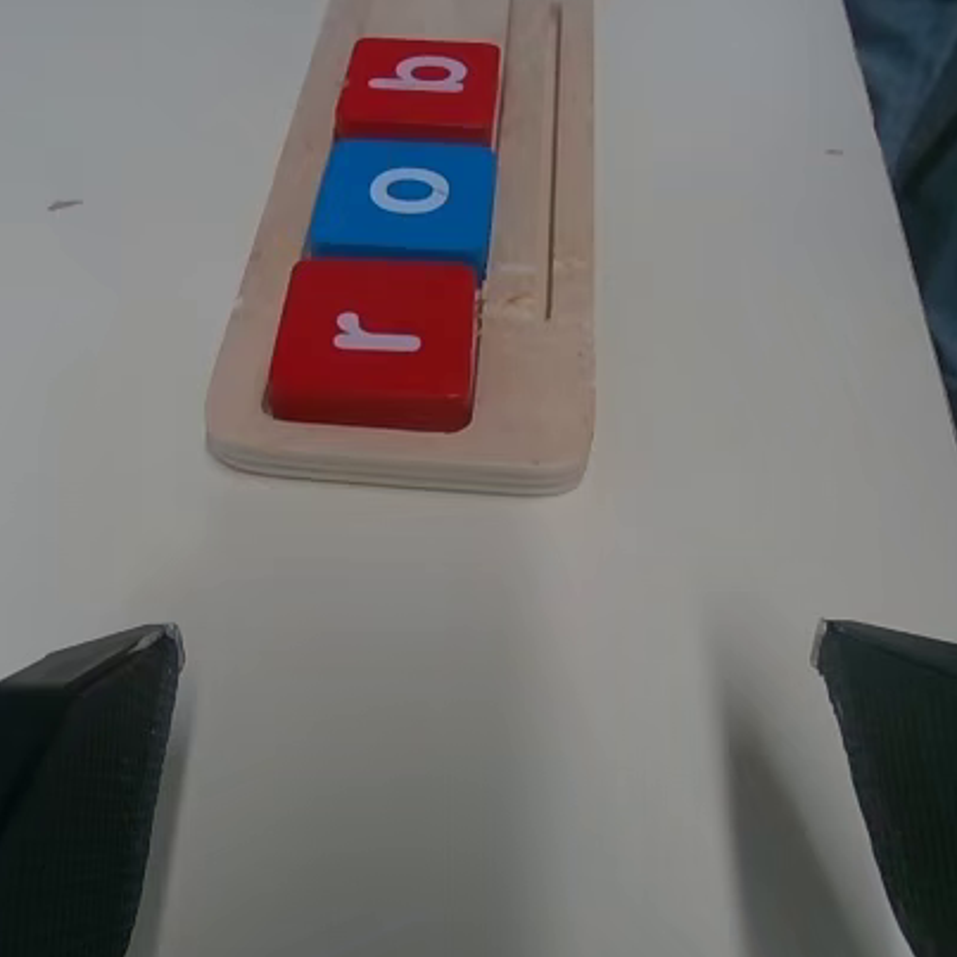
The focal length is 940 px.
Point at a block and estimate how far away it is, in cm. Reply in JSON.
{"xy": [374, 350], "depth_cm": 14.5}
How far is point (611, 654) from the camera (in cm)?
12.8
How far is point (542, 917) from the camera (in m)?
0.110
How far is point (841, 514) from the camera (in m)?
0.142
